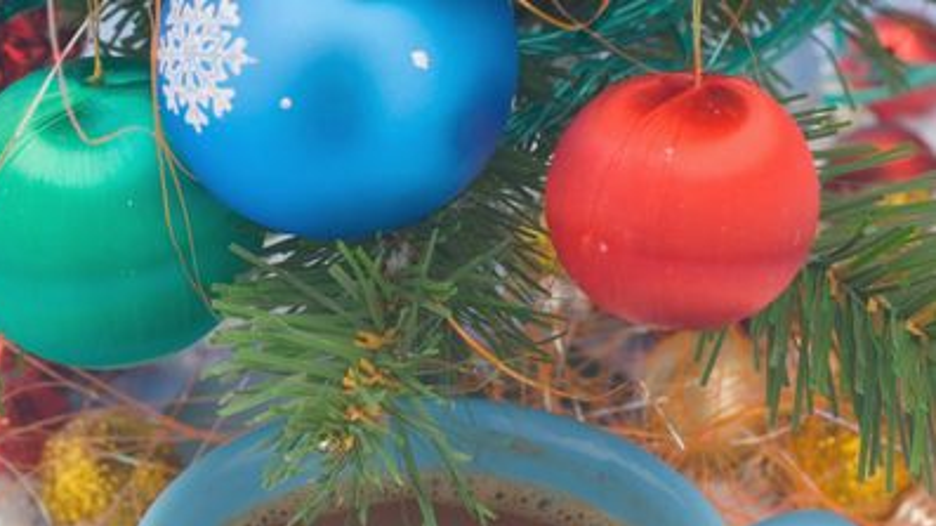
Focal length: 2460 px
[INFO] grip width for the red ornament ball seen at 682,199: 3.8cm
